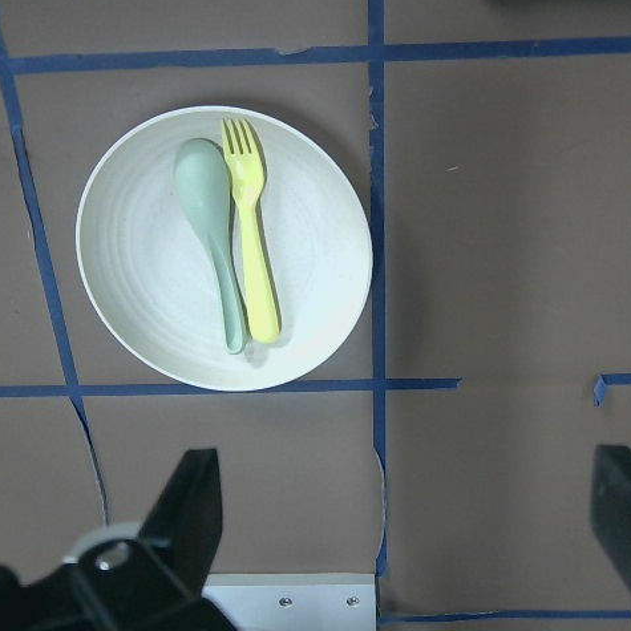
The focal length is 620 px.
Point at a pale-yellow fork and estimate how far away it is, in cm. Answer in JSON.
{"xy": [251, 233], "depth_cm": 42.6}
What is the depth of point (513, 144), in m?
0.411
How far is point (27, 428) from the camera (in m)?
0.499
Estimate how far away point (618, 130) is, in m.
0.407
